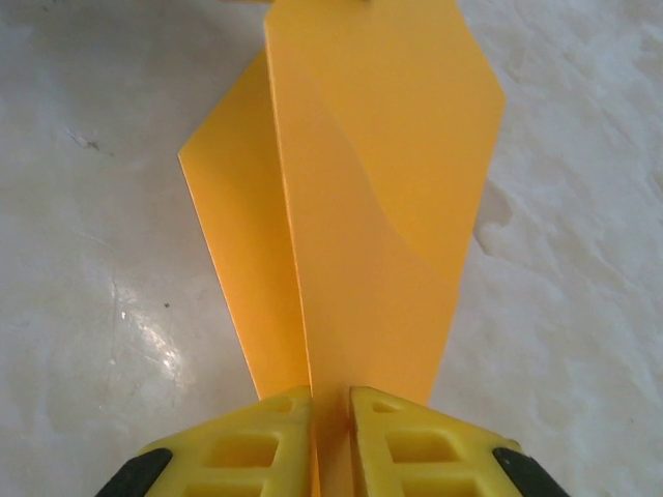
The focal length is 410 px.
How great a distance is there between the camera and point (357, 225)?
0.131 meters

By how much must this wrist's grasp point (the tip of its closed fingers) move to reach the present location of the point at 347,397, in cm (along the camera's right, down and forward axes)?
(0.3, -0.1, 0.3)

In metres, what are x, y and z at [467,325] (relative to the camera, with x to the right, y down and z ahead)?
(0.044, 0.023, 0.131)

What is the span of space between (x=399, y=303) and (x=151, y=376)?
0.071 meters

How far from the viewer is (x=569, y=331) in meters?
0.141

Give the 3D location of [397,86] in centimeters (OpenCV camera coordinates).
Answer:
(2.6, -6.5, 16.0)

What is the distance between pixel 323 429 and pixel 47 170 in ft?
0.336

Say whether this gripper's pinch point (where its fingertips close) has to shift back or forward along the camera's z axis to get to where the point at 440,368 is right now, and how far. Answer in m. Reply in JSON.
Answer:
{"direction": "forward", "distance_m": 0.029}

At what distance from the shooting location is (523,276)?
5.69 inches

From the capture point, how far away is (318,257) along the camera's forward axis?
0.122 metres

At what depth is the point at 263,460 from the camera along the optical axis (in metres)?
0.071

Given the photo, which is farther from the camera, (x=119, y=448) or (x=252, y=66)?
(x=252, y=66)

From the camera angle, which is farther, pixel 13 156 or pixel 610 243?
pixel 610 243

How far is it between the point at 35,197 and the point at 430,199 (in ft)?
0.394

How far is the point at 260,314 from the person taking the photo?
0.369 ft

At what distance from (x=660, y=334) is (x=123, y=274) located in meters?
0.186

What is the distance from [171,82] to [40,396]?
10.0 cm

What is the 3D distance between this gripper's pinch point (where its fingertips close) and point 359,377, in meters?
0.017

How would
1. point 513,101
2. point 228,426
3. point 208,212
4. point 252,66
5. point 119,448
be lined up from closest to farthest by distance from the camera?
point 228,426, point 119,448, point 208,212, point 252,66, point 513,101

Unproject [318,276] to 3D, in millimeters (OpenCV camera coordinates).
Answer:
(-4, 7, 119)

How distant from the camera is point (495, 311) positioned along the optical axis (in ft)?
0.446

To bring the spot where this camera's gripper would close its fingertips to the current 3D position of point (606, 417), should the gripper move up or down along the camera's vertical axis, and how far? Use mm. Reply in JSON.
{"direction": "down", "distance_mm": 19}

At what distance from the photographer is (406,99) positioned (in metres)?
0.158

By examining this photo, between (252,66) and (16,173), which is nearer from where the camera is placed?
(16,173)

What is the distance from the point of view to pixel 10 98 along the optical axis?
118 mm

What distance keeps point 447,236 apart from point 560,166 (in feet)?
0.243

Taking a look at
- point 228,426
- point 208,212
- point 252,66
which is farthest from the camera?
point 252,66
